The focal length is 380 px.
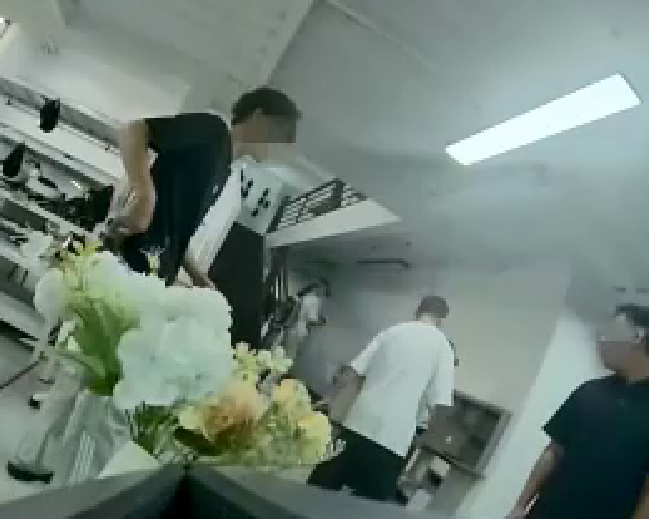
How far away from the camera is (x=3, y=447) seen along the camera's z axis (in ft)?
3.51

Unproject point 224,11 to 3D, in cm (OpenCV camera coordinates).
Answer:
(-59.2, -180.0, 241.0)

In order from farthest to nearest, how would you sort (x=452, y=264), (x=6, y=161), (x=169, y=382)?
(x=452, y=264) → (x=6, y=161) → (x=169, y=382)

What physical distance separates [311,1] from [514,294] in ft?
10.71

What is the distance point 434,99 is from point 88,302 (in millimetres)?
2862

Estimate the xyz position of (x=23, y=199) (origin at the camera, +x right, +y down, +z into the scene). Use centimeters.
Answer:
(-208.3, -47.6, 208.6)

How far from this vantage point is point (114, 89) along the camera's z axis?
3468 millimetres

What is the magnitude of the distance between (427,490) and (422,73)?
128.18 inches

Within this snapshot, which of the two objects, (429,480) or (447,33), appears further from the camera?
(429,480)

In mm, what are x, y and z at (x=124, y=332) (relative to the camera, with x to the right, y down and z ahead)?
(-123, 47, 211)

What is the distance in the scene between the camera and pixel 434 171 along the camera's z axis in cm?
351.5

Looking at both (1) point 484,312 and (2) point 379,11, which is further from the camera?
(1) point 484,312

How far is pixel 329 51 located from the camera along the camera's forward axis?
2.54 metres

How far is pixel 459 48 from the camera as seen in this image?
216.4 centimetres

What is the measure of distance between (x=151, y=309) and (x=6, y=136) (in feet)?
10.19

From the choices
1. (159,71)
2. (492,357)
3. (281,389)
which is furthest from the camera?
(492,357)

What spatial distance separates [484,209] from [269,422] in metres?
3.75

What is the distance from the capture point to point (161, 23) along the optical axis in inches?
105.79

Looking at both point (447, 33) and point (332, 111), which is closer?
point (447, 33)

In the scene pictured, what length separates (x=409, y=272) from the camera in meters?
5.10

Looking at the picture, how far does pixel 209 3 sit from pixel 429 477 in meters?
4.20

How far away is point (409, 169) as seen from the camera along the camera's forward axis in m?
3.65

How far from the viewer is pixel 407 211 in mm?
3945
